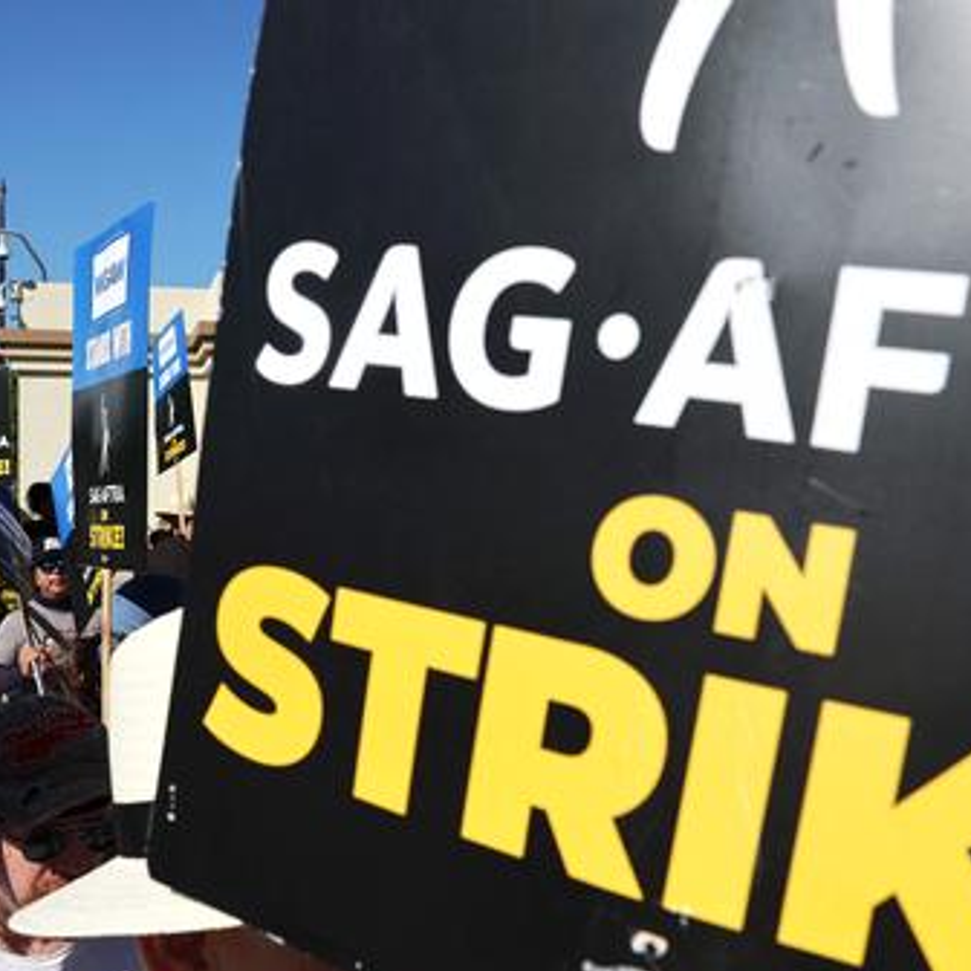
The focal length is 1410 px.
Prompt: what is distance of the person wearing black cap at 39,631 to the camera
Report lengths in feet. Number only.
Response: 16.0

